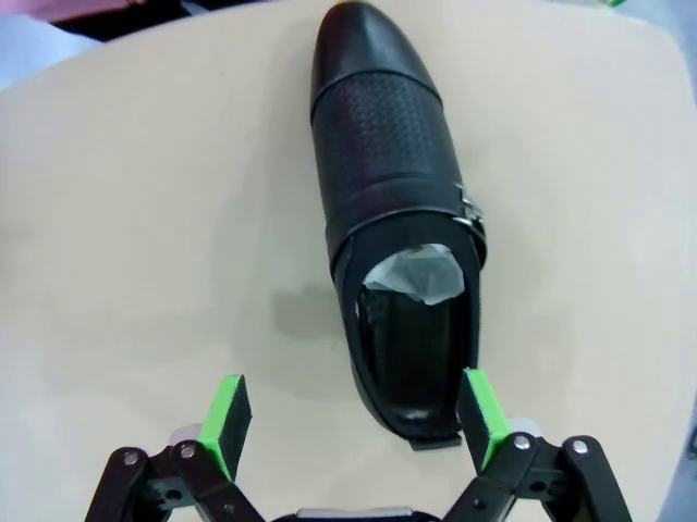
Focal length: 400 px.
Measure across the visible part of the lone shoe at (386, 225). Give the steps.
True size ≈ 7.6 cm
Edge pixels: (326, 233), (479, 213)
Size in the image = √((479 - 326)² + (233 - 213)²) = 154 px
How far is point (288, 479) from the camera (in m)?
0.28
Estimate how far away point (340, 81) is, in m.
0.21
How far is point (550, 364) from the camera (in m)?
0.28
